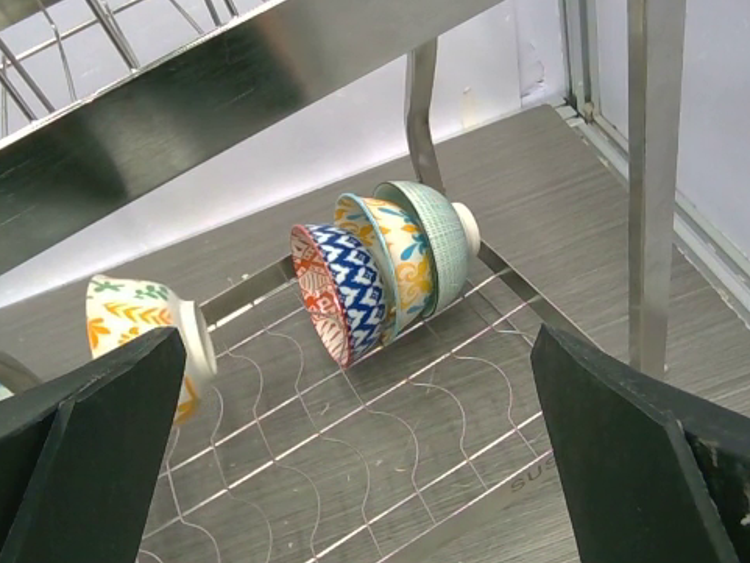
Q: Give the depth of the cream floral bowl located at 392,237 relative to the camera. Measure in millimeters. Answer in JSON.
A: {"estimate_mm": 434}
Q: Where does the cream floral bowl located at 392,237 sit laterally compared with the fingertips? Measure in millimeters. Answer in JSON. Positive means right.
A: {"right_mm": 22}
